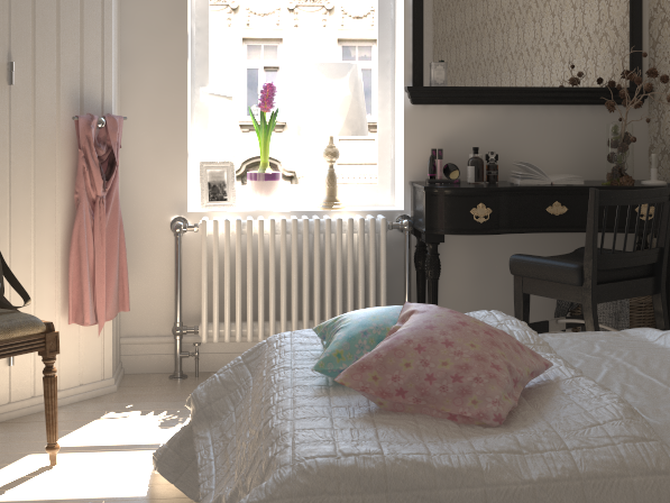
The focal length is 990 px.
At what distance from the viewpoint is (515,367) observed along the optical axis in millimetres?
2085

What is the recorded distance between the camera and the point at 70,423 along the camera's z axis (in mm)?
3677

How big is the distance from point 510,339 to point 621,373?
449 millimetres

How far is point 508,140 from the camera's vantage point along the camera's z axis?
4.42m

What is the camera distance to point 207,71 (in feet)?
14.7

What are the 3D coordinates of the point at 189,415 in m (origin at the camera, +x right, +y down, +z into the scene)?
(-0.54, 0.60, 3.77)

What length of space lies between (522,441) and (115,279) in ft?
8.23

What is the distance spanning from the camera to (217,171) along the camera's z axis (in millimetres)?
4385

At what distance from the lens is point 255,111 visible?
4.54 m

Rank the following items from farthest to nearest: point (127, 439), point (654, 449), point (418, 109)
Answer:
1. point (418, 109)
2. point (127, 439)
3. point (654, 449)

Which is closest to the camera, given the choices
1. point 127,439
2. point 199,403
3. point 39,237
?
point 199,403

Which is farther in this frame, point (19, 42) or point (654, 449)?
point (19, 42)

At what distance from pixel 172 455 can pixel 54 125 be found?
154 cm

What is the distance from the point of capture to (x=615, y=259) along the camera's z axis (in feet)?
11.5

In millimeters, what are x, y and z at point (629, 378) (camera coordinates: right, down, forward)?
(695, 297, 2400)

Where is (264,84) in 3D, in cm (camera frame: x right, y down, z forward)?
(-32, -74, 438)

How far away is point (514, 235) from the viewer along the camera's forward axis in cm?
448

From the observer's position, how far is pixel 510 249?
4.48 meters

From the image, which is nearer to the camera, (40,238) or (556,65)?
(40,238)

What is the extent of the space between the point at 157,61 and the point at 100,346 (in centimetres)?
122

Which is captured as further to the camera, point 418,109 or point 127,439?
point 418,109

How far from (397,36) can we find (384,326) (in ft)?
8.06

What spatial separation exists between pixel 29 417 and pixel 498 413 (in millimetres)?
2337
